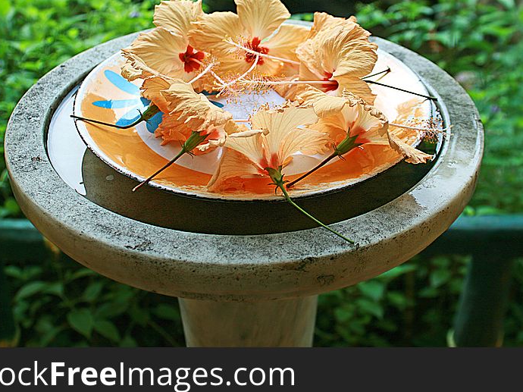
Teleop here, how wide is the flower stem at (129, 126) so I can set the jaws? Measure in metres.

about 0.003m

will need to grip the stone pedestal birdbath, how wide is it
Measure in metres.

about 0.427m

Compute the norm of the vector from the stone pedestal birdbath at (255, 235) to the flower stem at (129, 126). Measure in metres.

about 0.198m

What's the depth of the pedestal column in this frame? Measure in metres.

about 1.203m

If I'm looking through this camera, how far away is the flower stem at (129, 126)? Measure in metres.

about 1.065m

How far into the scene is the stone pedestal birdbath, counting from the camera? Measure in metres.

about 0.972m

